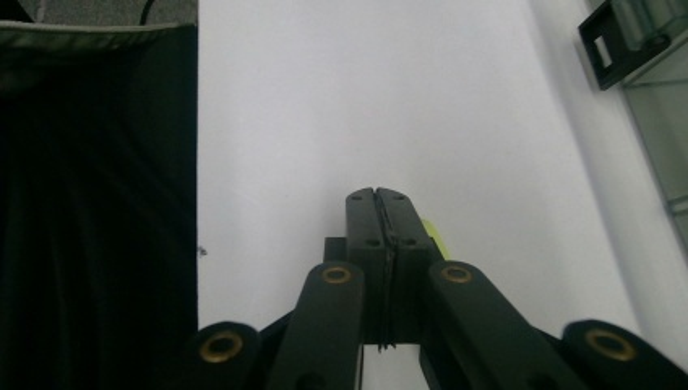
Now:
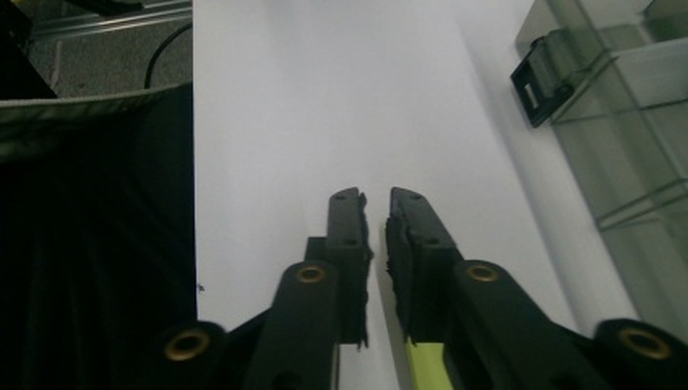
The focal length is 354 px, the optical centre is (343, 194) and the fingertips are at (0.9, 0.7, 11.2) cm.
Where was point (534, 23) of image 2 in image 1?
out of view
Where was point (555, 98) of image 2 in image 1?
[643, 52]
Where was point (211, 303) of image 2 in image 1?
[214, 269]
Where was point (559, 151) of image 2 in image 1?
[627, 120]
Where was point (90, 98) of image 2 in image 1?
[74, 27]
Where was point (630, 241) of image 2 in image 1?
out of view
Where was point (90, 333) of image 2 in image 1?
[75, 292]
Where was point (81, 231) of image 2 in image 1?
[65, 178]
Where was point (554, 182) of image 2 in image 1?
[618, 156]
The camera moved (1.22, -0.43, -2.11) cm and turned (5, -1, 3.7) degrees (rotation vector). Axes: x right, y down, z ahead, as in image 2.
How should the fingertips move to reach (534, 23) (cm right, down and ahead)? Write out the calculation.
Match in image 1: out of view, so can't triangulate
Estimated depth ≈ 15.0 cm
Right of the camera = (x - centre x) · depth / focal length = (534 - 343) · 15.0 / 354 = 8.1 cm
Down from the camera = (y - centre y) · depth / focal length = (23 - 194) · 15.0 / 354 = -7.2 cm
Offset = (right, down, depth) - fingertips = (8.1, -7.2, 15.0) - (0.9, 0.7, 11.2) = (7.2, -7.9, 3.8) cm
Between the fingers? no
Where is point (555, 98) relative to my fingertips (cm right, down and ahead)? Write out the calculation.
Match in image 1: (643, 52)
Lens distortion: small
Without the rotation = (643, 52) rotated by (-5, 1, -3.7) degrees = (635, 66)
Shift in x = 635 - 555 = 80 px
Pixels from centre = 635 - 343 = 292 px
Depth = (focal length · move right - pixels from centre · move ahead) / shift = (354 · 1.22 - 292 · (-2.11)) / 80 = (431.88 - (-616.12)) / 80 = 1048 / 80 = 13.1 cm
Right of the camera = (x - centre x) · depth / focal length = (555 - 343) · 13.1 / 354 = 7.8 cm
Down from the camera = (y - centre y) · depth / focal length = (98 - 194) · 13.1 / 354 = -3.6 cm
Offset = (right, down, depth) - fingertips = (7.8, -3.6, 13.1) - (0.9, 0.7, 11.2) = (6.9, -4.3, 1.9) cm
Between the fingers? no
